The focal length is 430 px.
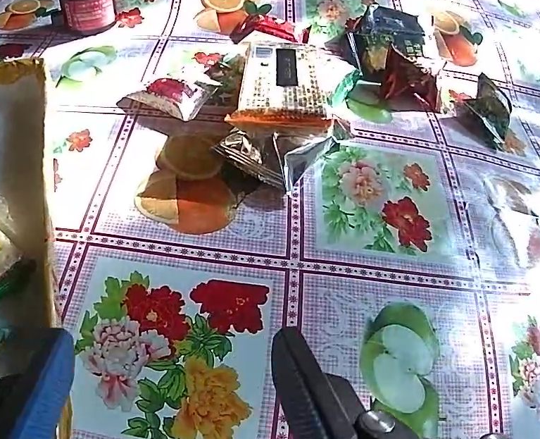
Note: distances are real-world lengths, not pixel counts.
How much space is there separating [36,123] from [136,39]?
147 millimetres

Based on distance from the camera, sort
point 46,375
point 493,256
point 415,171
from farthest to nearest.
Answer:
point 415,171, point 493,256, point 46,375

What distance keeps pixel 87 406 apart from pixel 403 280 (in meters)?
0.185

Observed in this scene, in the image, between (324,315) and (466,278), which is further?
(466,278)

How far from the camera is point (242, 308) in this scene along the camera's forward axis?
22.3cm

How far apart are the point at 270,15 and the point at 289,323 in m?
0.333

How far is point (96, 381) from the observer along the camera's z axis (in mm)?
185

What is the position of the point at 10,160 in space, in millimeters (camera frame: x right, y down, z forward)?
(-180, -44, 263)

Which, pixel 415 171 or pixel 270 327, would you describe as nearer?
pixel 270 327

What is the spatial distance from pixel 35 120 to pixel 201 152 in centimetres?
13.2

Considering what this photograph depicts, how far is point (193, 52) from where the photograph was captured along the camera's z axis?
1.223 feet

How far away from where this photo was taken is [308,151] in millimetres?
279

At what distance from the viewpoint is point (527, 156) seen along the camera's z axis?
13.67 inches

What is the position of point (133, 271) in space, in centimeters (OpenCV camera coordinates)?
(-7.4, 2.9, 22.7)

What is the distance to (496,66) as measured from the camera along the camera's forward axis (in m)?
0.412

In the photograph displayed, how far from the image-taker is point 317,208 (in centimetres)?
27.2

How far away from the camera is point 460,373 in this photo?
0.215m

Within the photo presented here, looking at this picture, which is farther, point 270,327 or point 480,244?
point 480,244

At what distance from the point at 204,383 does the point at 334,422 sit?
128 mm

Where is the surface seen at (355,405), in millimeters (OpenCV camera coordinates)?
(20, 39, 86)

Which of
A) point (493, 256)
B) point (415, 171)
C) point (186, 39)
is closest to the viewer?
point (493, 256)

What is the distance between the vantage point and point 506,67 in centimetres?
41.3

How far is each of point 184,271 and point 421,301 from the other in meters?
0.137
